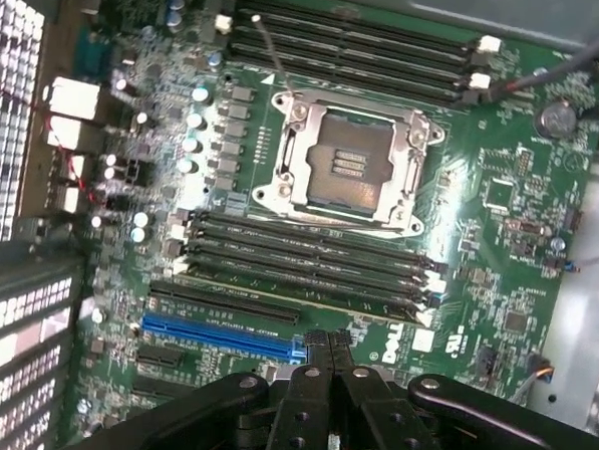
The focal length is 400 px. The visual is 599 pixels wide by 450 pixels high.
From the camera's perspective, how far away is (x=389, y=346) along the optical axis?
0.796 feet

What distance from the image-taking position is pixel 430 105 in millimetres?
231

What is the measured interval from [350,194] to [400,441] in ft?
0.558

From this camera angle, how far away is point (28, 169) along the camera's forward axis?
0.661 feet

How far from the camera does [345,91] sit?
23.2 centimetres

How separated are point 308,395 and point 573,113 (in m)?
0.231

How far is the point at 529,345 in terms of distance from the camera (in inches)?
9.53

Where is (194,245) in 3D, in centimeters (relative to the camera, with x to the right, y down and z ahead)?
(-6.1, 1.2, 22.9)

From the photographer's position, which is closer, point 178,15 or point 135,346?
point 178,15

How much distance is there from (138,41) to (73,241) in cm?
12.5

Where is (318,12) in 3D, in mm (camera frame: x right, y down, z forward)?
(11, -122, 226)

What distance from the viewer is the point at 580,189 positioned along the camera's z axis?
23.5cm

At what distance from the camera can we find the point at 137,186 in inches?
9.19

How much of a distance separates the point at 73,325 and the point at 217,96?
0.538ft

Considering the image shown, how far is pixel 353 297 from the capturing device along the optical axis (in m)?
0.238

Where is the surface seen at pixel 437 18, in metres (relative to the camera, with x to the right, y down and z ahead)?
(0.080, -0.119, 0.225)

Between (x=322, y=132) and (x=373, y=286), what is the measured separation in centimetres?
9.6

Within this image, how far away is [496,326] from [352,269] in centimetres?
9.6

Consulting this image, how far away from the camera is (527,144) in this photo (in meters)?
0.233
